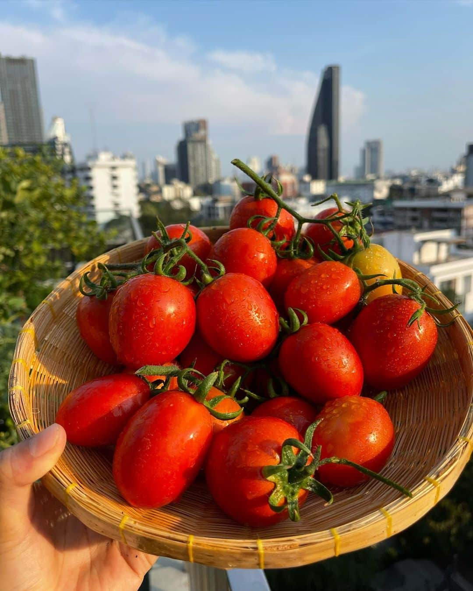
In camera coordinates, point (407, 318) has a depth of 356 mm.
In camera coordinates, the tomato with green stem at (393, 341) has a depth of 358 mm.
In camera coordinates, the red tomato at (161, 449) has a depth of 294 mm.
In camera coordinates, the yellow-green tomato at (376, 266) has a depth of 398 mm.
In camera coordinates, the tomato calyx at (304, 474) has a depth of 281 mm.
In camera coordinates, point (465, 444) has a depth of 318 mm.
